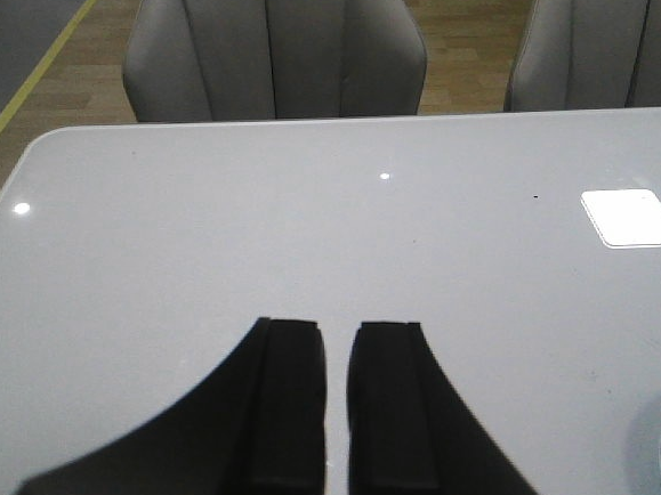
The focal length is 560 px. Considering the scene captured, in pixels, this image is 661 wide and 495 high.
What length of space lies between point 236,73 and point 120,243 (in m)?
0.50

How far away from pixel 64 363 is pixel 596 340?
472 millimetres

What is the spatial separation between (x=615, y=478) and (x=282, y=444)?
0.42 m

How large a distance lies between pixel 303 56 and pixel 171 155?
389 millimetres

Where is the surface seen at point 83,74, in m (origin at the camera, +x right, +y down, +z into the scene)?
(-1.151, -0.809, 2.636)

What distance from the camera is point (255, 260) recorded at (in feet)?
1.93

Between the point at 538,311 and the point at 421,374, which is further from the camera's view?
the point at 538,311

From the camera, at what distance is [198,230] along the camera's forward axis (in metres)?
0.62

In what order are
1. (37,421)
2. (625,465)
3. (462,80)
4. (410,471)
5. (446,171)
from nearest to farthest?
(410,471), (625,465), (37,421), (446,171), (462,80)

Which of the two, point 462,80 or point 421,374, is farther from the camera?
point 462,80

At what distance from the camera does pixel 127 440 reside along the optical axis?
7.3 centimetres

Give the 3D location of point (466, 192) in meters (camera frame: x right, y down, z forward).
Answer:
(0.162, -0.066, 0.663)

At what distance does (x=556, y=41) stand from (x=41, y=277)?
0.80m

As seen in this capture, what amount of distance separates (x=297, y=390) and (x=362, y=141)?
2.206ft

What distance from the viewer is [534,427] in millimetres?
447

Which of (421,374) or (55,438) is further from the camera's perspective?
(55,438)

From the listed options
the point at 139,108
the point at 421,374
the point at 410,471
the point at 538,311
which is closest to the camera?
the point at 410,471

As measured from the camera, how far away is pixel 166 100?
924mm

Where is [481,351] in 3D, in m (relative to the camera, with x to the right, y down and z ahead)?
(0.134, 0.093, 0.500)

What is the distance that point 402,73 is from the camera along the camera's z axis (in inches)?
36.98

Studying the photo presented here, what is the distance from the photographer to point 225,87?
3.271ft

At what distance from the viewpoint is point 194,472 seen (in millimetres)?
67

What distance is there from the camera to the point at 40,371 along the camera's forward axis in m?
0.49
